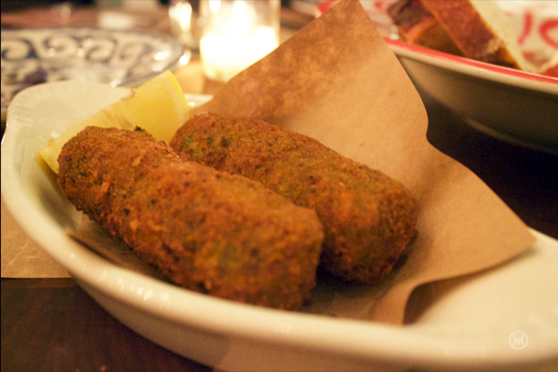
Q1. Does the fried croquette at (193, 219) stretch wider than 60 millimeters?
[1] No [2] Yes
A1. 1

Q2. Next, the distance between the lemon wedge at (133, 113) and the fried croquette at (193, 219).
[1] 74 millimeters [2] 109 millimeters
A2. 1

